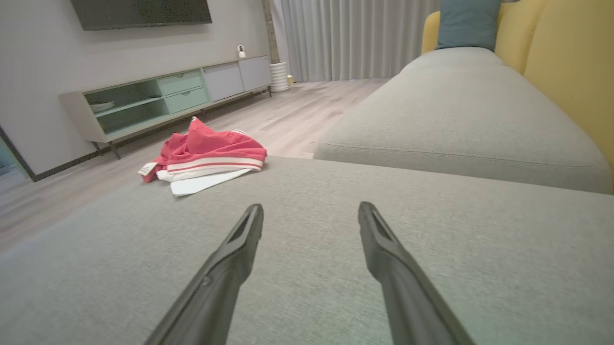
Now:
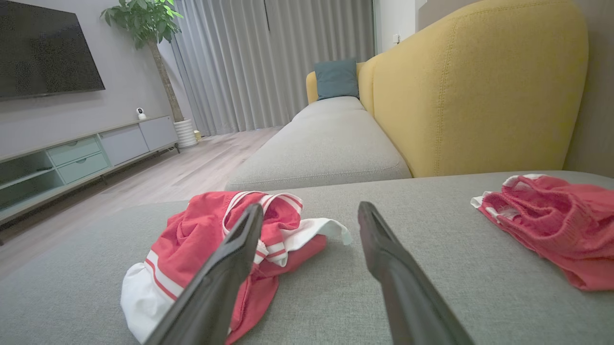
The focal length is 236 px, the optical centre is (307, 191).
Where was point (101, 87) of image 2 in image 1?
[209, 20]
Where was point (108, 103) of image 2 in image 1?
[213, 38]
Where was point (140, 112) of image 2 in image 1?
[240, 50]
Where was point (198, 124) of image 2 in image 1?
[292, 68]
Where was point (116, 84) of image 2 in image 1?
[222, 18]
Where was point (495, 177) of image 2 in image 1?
out of view
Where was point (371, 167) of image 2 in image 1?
[552, 160]
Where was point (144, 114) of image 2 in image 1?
[244, 52]
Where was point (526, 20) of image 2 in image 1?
out of view
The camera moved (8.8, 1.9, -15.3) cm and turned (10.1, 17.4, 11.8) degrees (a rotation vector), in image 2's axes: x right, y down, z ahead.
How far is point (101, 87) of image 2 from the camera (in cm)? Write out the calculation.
In image 1: (209, 20)
Lens distortion: too large to triangulate
Depth ≈ 237.8 cm
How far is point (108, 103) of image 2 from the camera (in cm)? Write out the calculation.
In image 1: (213, 38)
Lens distortion: small
With the camera's turn undone = (213, 38) rotated by (-10.1, -17.4, -11.8) degrees = (99, 99)
Parallax in x = 99 - 108 = -9 px, too small to triangulate
Depth ≈ 251.7 cm
